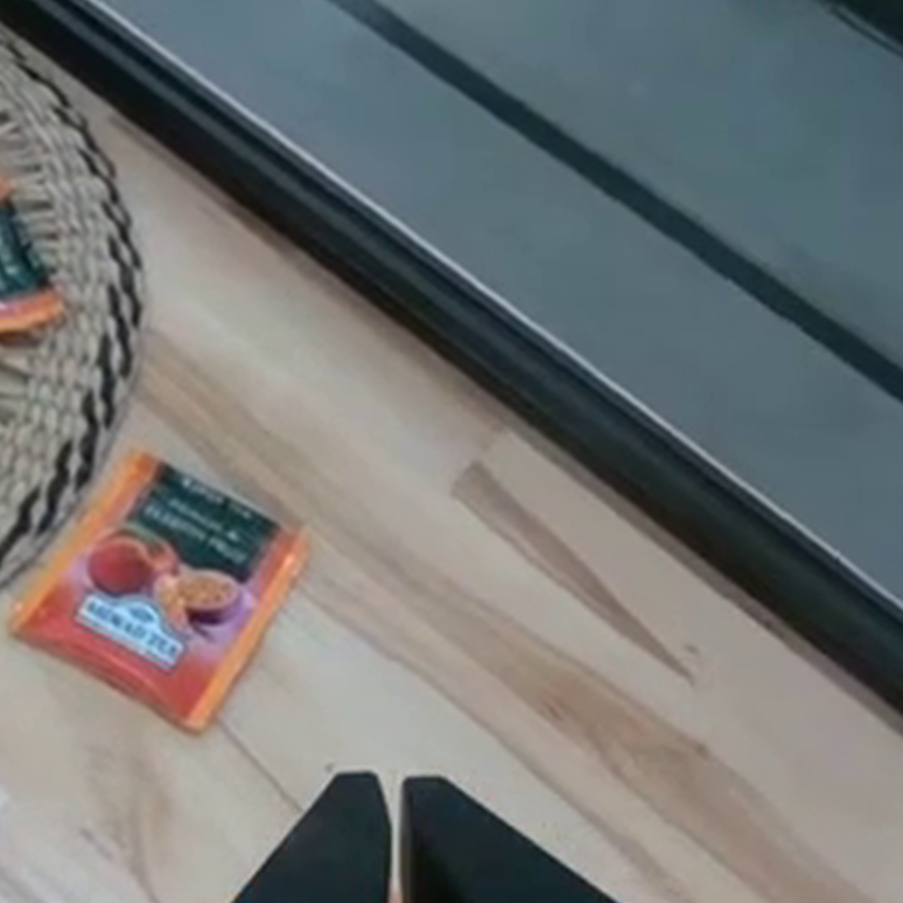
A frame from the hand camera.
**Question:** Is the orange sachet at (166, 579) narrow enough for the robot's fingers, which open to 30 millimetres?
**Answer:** Nope

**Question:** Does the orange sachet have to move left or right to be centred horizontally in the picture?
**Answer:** Right

